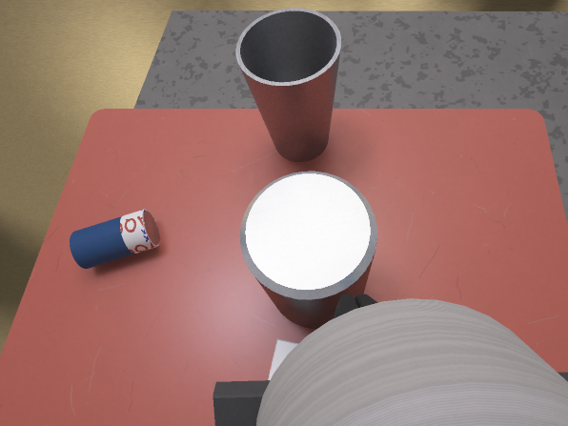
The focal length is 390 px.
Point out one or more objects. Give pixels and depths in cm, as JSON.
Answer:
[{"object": "battery", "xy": [114, 239], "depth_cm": 30.7}, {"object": "cup", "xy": [290, 59], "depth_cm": 31.1}, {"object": "can", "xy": [309, 244], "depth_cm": 20.2}]

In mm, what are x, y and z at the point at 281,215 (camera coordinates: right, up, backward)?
(-1, -2, -211)

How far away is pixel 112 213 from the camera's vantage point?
35.4 centimetres

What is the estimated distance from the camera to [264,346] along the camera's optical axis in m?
0.290

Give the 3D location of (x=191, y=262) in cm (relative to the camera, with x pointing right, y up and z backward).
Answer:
(-7.7, -4.1, -32.5)

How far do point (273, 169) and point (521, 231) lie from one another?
207 mm

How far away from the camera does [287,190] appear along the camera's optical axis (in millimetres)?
217

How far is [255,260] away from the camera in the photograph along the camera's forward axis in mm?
202

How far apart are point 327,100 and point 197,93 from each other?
176 mm

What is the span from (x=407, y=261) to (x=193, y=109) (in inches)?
9.94

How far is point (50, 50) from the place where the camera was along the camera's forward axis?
5.636 ft

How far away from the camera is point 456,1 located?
60.75 inches

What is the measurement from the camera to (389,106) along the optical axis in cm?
36.7

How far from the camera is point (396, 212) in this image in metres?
0.321
